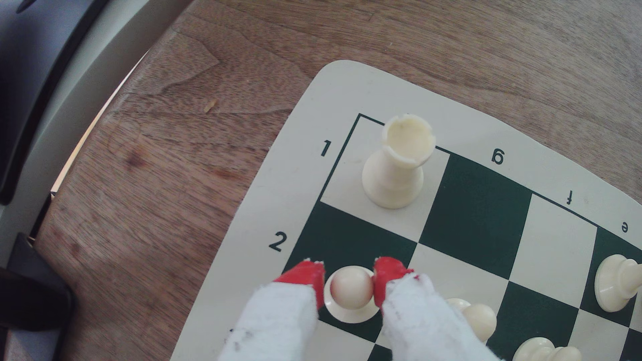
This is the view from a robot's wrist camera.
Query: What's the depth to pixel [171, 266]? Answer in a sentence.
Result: The range from the camera to pixel [171, 266] is 13.3 centimeters.
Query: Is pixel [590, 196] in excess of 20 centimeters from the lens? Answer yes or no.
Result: no
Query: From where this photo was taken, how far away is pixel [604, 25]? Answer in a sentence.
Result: Looking through the camera, pixel [604, 25] is about 18.4 centimeters away.
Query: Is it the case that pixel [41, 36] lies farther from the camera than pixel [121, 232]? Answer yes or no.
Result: yes
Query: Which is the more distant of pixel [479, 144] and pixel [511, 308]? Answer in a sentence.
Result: Given pixel [479, 144] and pixel [511, 308], the farther one from the lens is pixel [479, 144].
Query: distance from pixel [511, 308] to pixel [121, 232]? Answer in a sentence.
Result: A straight line from pixel [511, 308] to pixel [121, 232] would be 14.6 centimeters long.
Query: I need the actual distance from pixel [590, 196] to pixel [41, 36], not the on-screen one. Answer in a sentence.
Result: distance from pixel [590, 196] to pixel [41, 36] is roughly 31.0 centimeters
